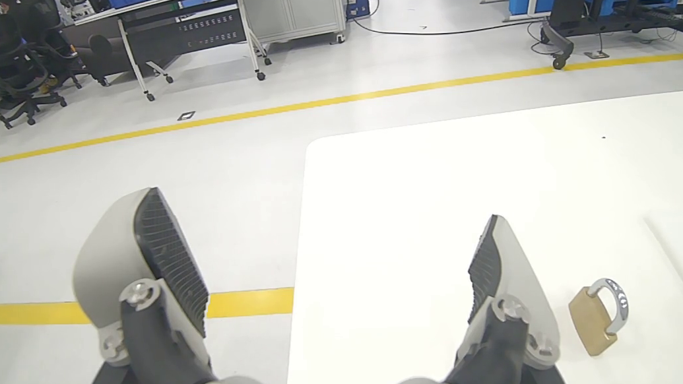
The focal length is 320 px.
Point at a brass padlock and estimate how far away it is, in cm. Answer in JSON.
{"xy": [596, 328], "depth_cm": 23.3}
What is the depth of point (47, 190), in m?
2.076
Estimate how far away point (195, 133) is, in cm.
227.9
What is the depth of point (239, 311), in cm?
119.7
